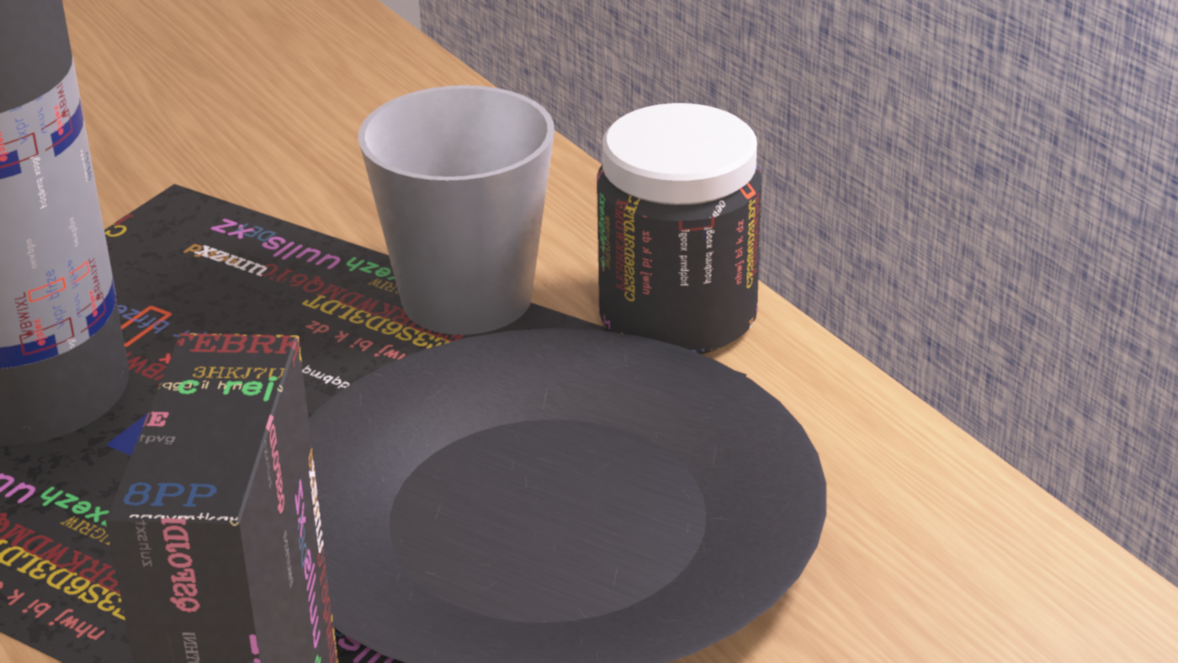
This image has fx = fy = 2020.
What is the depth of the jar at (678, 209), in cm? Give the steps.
True span ≈ 10.7 cm
Opposite edges: (673, 344), (682, 103)
Apparent span = sqrt((682 - 673)^2 + (344 - 103)^2) = 241 px
Depth = focal length * true span / apparent span = 2020 * 10.7 / 241 = 89.7 cm
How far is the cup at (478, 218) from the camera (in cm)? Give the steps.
True span ≈ 11.4 cm
Opposite edges: (443, 86), (507, 324)
Apparent span = sqrt((507 - 443)^2 + (324 - 86)^2) = 246 px
Depth = focal length * true span / apparent span = 2020 * 11.4 / 246 = 93.6 cm
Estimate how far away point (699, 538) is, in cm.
79.2
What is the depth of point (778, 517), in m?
0.79
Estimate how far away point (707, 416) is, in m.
0.84
